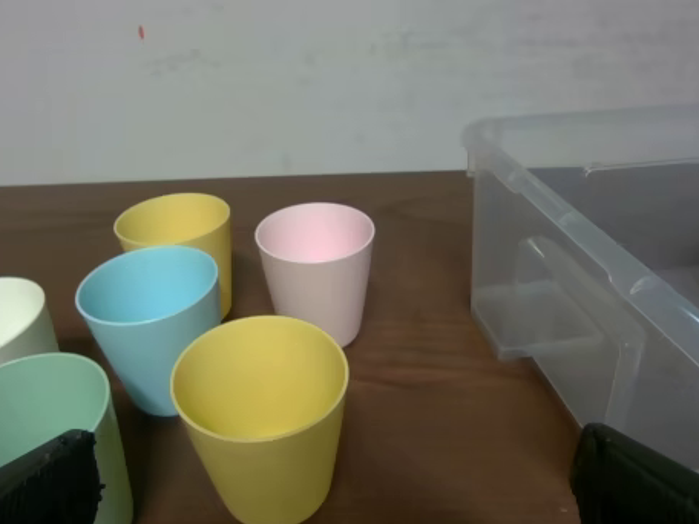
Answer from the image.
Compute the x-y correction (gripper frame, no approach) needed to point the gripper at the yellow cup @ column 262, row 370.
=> Left by 3.1 cm / down by 8.1 cm
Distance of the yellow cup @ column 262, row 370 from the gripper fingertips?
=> 16.1 cm
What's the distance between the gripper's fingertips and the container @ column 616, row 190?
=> 34.4 cm
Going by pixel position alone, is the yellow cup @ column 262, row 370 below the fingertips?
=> No
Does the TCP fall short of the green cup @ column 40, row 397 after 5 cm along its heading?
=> Yes
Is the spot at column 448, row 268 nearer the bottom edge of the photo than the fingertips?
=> No
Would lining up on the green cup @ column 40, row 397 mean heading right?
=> No
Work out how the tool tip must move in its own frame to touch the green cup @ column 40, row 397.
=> Left by 13.3 cm / down by 8.1 cm / forward by 11.3 cm
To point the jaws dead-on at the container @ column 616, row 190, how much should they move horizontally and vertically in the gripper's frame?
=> Right by 20.8 cm / down by 2.7 cm
